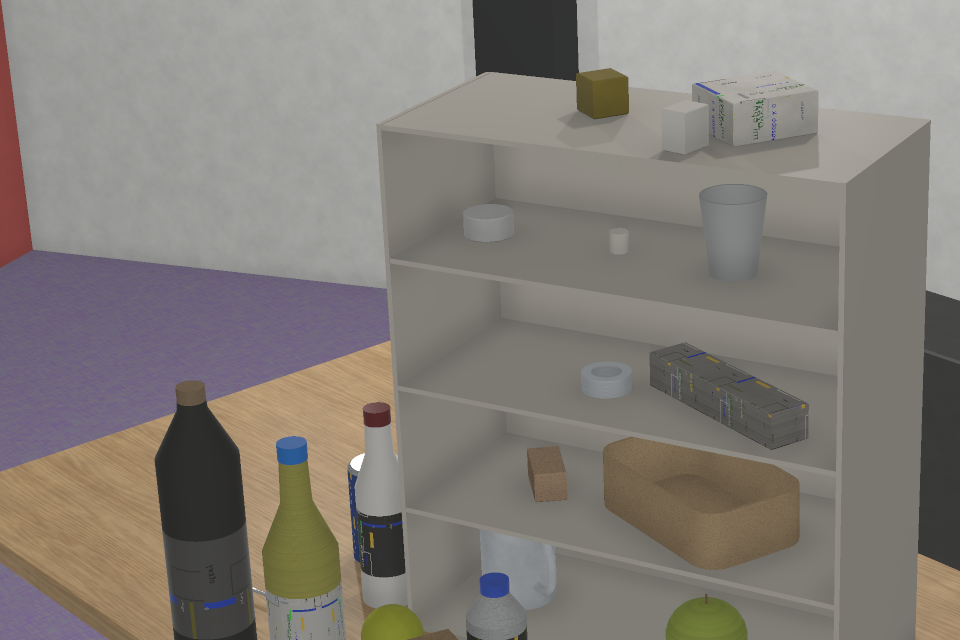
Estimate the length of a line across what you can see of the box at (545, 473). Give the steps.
True size ≈ 3.9 cm
Endpoints: (528, 475), (565, 472)
Apparent size = sqrt((565 - 528)^2 + (475 - 472)^2) = 37 px
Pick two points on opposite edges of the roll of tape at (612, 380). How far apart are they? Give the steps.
True size ≈ 5.1 cm
Endpoints: (581, 380), (631, 380)
Apparent size = 631 - 581 = 50 px
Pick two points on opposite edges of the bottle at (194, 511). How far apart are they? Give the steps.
True size ≈ 8.5 cm
Endpoints: (161, 515), (244, 507)
Apparent size = sqrt((244 - 161)^2 + (515 - 507)^2) = 83 px
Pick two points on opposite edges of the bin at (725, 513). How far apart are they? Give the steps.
True size ≈ 21.2 cm
Endpoints: (604, 490), (798, 528)
Apparent size = sqrt((798 - 604)^2 + (528 - 490)^2) = 198 px
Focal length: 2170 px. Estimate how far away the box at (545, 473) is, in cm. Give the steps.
Depth = focal length * true size / apparent size = 2170 * 3.9 / 37 = 228.7 cm
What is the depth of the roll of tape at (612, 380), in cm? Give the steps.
Depth = focal length * true size / apparent size = 2170 * 5.1 / 50 = 221.3 cm
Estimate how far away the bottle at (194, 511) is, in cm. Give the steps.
Depth = focal length * true size / apparent size = 2170 * 8.5 / 83 = 222.2 cm
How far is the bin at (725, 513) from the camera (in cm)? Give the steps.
Depth = focal length * true size / apparent size = 2170 * 21.2 / 198 = 232.3 cm
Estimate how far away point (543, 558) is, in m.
2.37
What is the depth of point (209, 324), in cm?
551.7
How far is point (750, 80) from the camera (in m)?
2.10
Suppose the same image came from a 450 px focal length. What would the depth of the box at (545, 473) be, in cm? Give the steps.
Depth = focal length * true size / apparent size = 450 * 3.9 / 37 = 47.4 cm
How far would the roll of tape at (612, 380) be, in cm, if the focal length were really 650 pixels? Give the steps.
Depth = focal length * true size / apparent size = 650 * 5.1 / 50 = 66.3 cm
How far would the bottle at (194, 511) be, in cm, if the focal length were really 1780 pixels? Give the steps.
Depth = focal length * true size / apparent size = 1780 * 8.5 / 83 = 182.3 cm
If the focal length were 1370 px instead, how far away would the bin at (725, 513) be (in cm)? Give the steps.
Depth = focal length * true size / apparent size = 1370 * 21.2 / 198 = 146.7 cm
